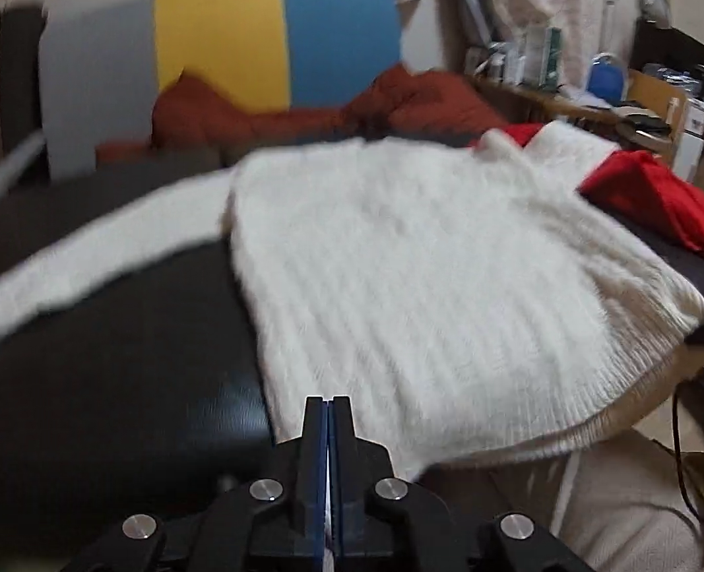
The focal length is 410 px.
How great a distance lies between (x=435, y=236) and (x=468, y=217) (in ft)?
0.224

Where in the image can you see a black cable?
[679,466]

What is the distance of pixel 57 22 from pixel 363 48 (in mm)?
948

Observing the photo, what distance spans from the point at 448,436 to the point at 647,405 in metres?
0.187

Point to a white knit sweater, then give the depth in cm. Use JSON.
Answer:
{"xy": [434, 287], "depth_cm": 32.0}

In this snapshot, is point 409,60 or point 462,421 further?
point 409,60

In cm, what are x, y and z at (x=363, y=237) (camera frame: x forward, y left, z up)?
(37.8, -1.1, 4.5)

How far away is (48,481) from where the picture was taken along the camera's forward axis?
18.7 cm

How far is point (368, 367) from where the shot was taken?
0.252 meters

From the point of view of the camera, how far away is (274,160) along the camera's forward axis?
1.686ft

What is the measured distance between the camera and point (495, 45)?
1294mm

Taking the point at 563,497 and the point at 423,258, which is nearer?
the point at 563,497

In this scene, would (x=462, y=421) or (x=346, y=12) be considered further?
(x=346, y=12)

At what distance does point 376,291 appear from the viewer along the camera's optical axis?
30.8 centimetres

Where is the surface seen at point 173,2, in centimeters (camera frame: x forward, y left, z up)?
(86.1, 48.7, 81.3)

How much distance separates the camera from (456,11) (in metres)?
1.317

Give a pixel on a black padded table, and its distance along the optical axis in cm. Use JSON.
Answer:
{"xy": [84, 367], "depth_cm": 25.0}

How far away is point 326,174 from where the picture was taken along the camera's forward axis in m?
0.499

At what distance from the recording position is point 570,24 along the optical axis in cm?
125.6

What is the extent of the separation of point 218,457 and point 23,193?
2.045 ft
